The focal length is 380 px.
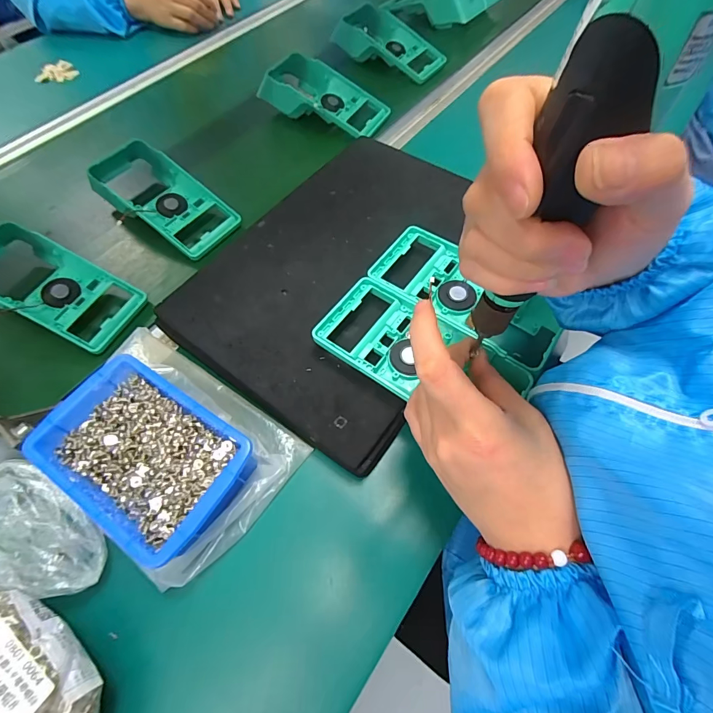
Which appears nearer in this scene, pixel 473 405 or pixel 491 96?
pixel 491 96

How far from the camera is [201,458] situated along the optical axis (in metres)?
0.29

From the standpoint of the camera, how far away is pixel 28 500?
0.28 m

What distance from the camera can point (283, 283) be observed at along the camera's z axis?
1.234 feet

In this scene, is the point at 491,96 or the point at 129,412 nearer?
the point at 491,96

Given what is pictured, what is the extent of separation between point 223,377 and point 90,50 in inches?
30.39

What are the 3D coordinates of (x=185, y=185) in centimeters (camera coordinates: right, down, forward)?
(-20.9, -20.9, 46.5)

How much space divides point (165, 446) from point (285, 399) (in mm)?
100

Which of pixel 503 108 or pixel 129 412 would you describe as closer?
pixel 503 108

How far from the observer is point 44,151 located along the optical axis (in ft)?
1.79

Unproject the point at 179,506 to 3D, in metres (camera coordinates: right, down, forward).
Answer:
(-0.125, 0.106, 0.268)

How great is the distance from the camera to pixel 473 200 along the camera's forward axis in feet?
0.54

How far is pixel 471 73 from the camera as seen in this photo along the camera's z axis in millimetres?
622

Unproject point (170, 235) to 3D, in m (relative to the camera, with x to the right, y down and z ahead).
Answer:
(-0.211, -0.137, 0.431)

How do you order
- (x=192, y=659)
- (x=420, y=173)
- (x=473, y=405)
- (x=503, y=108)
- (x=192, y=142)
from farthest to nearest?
(x=192, y=142), (x=420, y=173), (x=192, y=659), (x=473, y=405), (x=503, y=108)

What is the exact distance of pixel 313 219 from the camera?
1.356 feet

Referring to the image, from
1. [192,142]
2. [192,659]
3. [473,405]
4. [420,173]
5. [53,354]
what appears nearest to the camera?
[473,405]

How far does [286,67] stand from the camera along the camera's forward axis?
57.1cm

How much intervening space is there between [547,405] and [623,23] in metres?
0.19

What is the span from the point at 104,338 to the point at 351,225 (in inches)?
10.80

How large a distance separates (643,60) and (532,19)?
2.773ft

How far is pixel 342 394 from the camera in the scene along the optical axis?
31.5 cm

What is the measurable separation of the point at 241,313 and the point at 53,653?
0.26m
